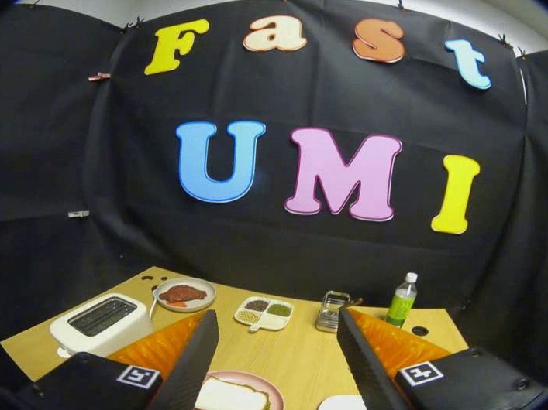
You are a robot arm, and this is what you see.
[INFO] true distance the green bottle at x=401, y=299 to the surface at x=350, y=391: 31 centimetres.
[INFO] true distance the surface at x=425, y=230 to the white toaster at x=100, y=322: 93 centimetres.
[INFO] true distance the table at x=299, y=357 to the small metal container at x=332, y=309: 18 centimetres.
